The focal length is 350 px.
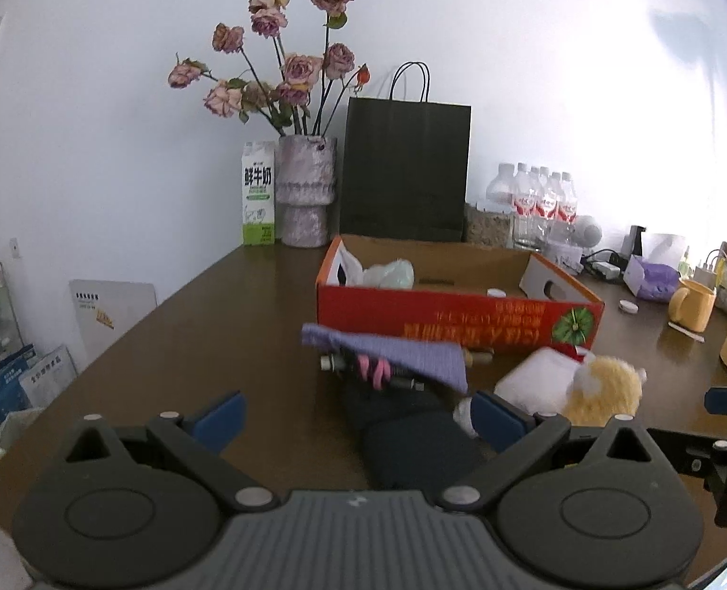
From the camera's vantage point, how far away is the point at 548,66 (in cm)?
65.4

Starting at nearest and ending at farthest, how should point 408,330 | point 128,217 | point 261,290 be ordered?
point 408,330 → point 261,290 → point 128,217

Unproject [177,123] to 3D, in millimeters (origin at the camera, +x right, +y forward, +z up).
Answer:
(-489, 764, 460)

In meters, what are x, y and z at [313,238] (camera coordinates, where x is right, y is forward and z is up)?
(-0.107, 0.758, 0.123)

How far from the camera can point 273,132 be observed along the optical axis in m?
0.771

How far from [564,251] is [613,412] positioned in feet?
2.019

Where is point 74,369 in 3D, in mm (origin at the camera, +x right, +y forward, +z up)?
(-1225, 1101, -305)

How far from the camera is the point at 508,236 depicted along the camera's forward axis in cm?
72.2

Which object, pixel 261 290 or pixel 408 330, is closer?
pixel 408 330

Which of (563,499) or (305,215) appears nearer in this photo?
(563,499)

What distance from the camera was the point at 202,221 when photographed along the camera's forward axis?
861 mm

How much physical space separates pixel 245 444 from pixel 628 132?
3.545ft

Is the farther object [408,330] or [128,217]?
[128,217]

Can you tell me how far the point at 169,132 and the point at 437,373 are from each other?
2.995ft

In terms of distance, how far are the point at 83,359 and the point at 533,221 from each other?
1.622m

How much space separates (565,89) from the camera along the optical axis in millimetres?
671

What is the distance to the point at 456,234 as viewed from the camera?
28.30 inches

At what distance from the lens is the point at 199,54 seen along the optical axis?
690mm

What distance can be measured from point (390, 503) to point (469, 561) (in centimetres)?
1.9

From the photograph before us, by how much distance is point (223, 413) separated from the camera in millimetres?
115

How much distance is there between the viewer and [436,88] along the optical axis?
2.331ft

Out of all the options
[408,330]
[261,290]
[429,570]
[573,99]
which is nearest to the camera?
[429,570]

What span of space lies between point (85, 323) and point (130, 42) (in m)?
0.979
